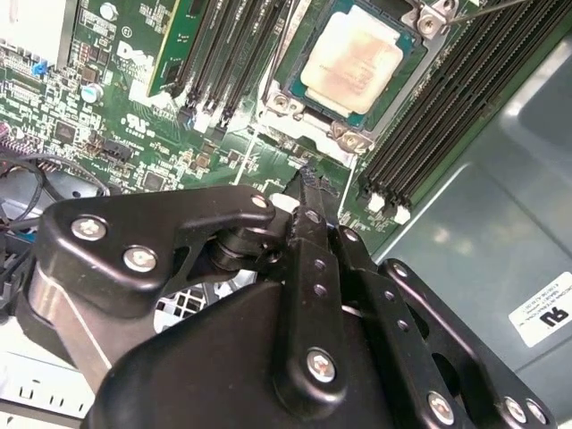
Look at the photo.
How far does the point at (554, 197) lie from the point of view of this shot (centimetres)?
15.4 cm

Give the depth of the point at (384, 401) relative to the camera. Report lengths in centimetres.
7.0 cm

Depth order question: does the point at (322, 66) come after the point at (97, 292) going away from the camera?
Yes

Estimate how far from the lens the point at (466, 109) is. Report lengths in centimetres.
20.2 cm

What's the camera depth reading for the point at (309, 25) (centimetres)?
17.8 cm

